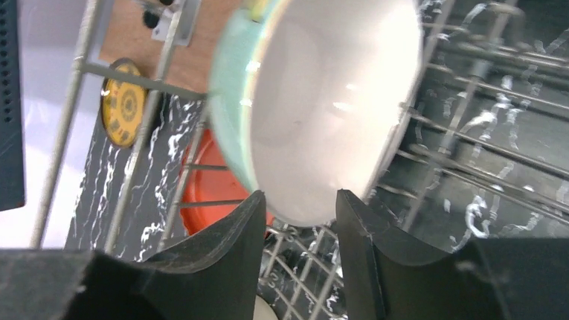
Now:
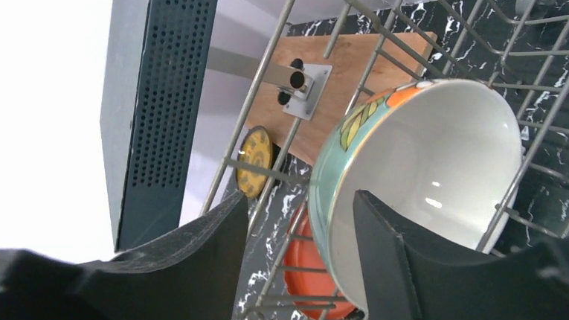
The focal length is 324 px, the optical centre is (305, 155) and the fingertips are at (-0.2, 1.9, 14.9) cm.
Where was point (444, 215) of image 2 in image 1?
[354, 116]
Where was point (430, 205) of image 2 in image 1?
[339, 109]
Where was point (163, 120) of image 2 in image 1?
out of view
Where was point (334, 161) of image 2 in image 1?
[236, 56]
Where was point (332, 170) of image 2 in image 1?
[235, 68]
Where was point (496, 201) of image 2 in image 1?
[400, 99]
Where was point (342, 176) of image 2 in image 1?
[251, 76]
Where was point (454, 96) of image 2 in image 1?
out of view
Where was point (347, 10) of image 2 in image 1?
out of view
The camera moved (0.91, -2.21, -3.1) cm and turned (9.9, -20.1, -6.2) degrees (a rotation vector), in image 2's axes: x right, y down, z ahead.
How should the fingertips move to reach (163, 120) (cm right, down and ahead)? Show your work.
Match in image 1: out of view, so can't triangulate
Depth by eye ≈ 22.9 cm
Right of the camera = (x - centre x) * depth / focal length = (163 - 305) * 22.9 / 324 = -10.0 cm
Down from the camera = (y - centre y) * depth / focal length = (120 - 155) * 22.9 / 324 = -2.5 cm
From the fingertips = (right, down, depth) - fingertips = (-10.0, -2.5, 22.9) - (-0.2, 1.9, 14.9) = (-9.8, -4.4, 8.0) cm
Between the fingers? no
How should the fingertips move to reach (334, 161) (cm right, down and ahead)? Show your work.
Match in image 1: (236, 56)
Lens distortion: small
Without the rotation = (236, 56) rotated by (-9.9, 20.1, 6.2) degrees = (359, 115)
Disparity in y = 115 - 161 = -46 px
Pixels from centre = 115 - 155 = -40 px
Depth = (focal length * move down - pixels from centre * move ahead) / disparity = (324 * (-2.21) - (-40) * (-3.1)) / (-46) = (-716.04 - 124) / (-46) = -840.04 / (-46) = 18.3 cm
Right of the camera = (x - centre x) * depth / focal length = (334 - 305) * 18.3 / 324 = 1.6 cm
Down from the camera = (y - centre y) * depth / focal length = (161 - 155) * 18.3 / 324 = 0.3 cm
From the fingertips = (right, down, depth) - fingertips = (1.6, 0.3, 18.3) - (-0.2, 1.9, 14.9) = (1.8, -1.6, 3.4) cm
Between the fingers? no
